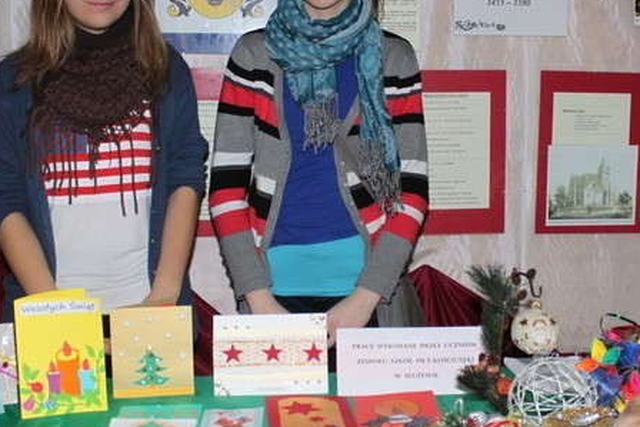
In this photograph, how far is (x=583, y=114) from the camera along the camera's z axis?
308 centimetres

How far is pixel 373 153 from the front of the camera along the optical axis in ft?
7.35

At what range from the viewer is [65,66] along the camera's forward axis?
87.1 inches

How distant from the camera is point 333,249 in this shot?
227 cm

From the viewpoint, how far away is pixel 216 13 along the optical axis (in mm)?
2991

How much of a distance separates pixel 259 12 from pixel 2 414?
5.73 feet

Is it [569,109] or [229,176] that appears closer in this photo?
[229,176]

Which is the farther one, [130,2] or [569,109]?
[569,109]

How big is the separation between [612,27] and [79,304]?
7.29ft

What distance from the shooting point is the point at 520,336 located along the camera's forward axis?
1786 mm

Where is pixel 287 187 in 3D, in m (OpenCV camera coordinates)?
(-0.09, -0.07, 2.29)

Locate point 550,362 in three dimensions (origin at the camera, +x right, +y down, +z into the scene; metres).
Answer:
(0.45, 0.29, 1.60)

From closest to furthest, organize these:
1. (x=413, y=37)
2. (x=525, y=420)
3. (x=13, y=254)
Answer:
(x=525, y=420) → (x=13, y=254) → (x=413, y=37)

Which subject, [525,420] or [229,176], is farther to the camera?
[229,176]

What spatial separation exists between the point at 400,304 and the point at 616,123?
131 cm

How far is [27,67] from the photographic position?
7.26ft

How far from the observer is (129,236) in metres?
2.24

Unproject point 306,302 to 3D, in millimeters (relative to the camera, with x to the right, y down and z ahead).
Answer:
(-36, 240, 2282)

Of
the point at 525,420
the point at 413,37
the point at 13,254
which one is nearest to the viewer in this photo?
the point at 525,420

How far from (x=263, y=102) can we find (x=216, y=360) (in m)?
0.78

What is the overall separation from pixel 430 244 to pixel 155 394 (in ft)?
5.00

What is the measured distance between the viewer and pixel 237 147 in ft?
7.43

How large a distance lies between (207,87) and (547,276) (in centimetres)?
144
